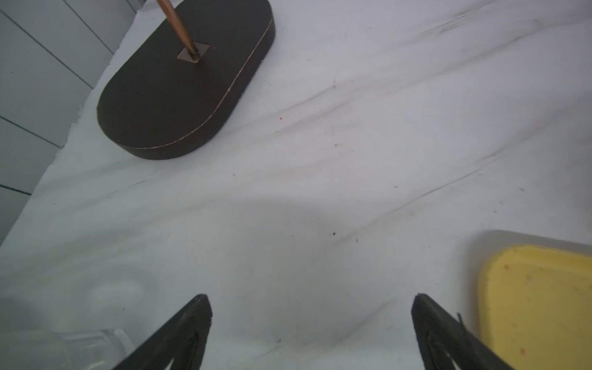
Say whether the arm needs to shift left or right to align with the stand at (179, 86).
[a] right
[b] left
[b]

Looking at this wrist-camera photo, should the end effector go up or down to be pointed right at the stand at (179, 86)?
[a] down
[b] up
[b]

Along the approach vector, what's the offset from the TCP to the stand at (179, 86)?
[a] 14.5 cm
[b] 10.0 cm
[a]

